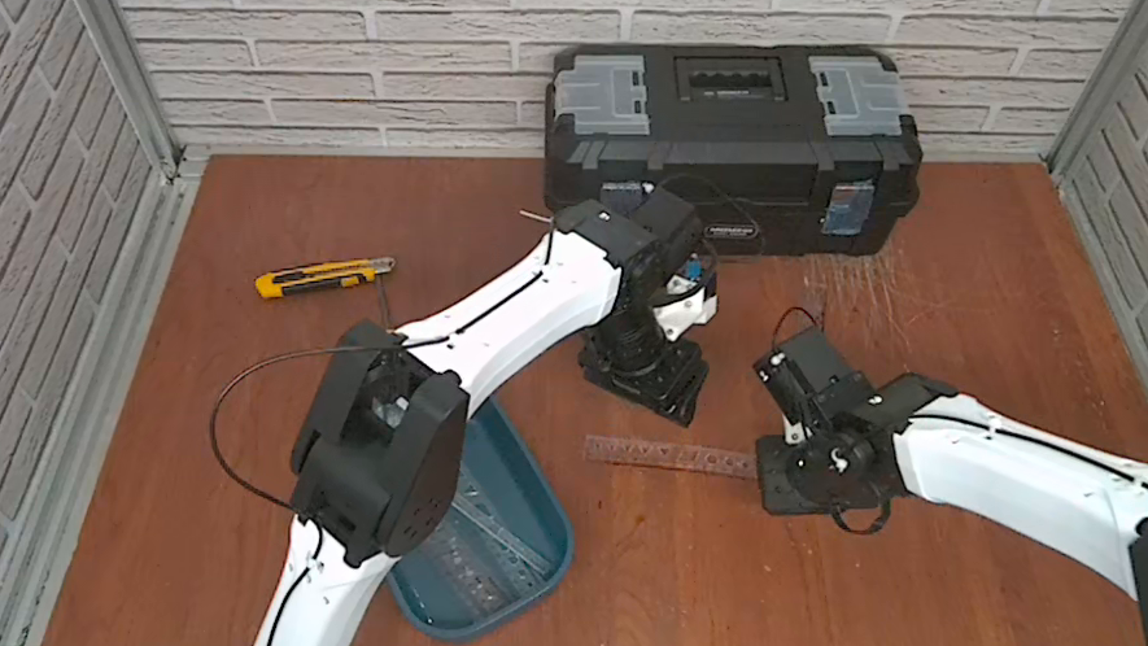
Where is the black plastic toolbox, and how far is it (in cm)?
(717, 148), 99.5 cm
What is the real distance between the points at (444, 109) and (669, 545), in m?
0.617
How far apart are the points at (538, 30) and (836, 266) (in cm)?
45.5
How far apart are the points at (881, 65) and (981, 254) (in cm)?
26.3
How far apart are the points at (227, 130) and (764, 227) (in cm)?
71.2
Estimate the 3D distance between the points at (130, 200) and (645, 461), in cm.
73.0
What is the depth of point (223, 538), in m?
0.905
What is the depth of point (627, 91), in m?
1.049
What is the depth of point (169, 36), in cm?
112.8
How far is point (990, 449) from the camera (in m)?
0.580
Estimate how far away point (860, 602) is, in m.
0.874
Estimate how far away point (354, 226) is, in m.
1.157
